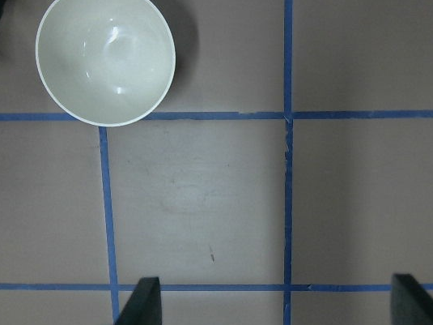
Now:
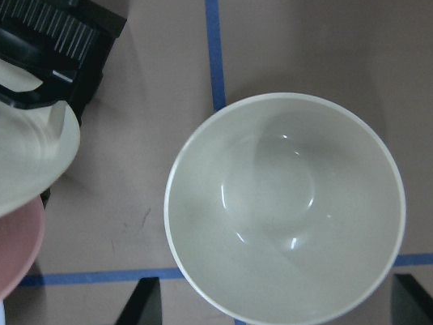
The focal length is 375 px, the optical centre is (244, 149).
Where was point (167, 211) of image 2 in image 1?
[38, 50]
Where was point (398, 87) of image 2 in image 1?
out of view
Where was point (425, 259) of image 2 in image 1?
[224, 116]
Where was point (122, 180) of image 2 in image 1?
[28, 51]
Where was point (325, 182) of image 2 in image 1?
[159, 60]
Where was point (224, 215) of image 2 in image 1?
[91, 75]
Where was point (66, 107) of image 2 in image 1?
out of view
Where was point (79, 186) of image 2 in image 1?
[1, 54]
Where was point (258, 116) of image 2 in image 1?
[102, 3]
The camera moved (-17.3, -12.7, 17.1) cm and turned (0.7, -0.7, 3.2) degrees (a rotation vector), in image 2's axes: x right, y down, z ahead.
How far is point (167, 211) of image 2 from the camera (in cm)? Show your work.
Match in image 1: (38, 50)
Lens distortion: small
Corrected for the turn = (38, 50) rotated by (-0.7, 0.7, -3.2) degrees = (40, 67)
Disparity in y = 67 − 211 = -144 px
Pixels from centre = 67 − 149 = -82 px
Depth = (focal length × move down − pixels from centre × move ahead) / disparity = (375 × (-12.7) − (-82) × 17.1) / (-144) = (-4762.5 − (-1402.2)) / (-144) = -3360.3 / (-144) = 23.3 cm
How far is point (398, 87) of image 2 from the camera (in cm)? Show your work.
Match in image 1: out of view, so can't triangulate
Depth by eye ≈ 28.9 cm
